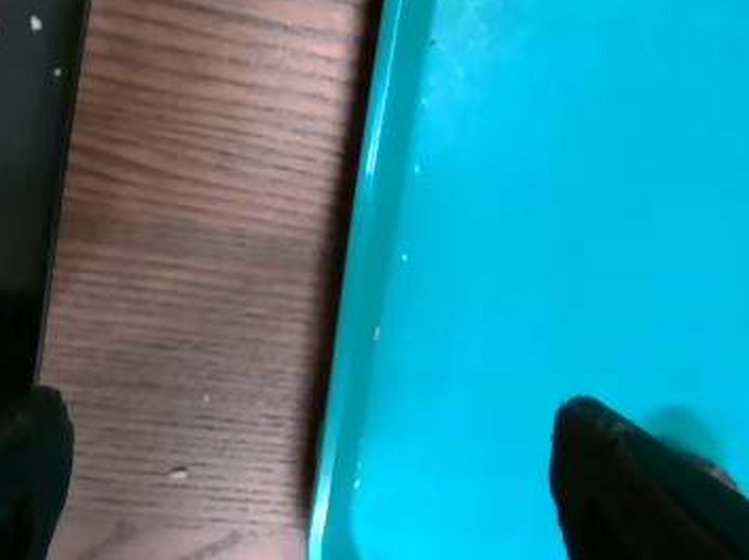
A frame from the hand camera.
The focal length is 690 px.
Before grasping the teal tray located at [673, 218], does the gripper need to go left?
no
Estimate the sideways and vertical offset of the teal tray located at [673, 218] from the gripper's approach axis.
right: 0.109 m; down: 0.029 m
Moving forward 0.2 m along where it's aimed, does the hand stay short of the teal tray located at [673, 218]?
no
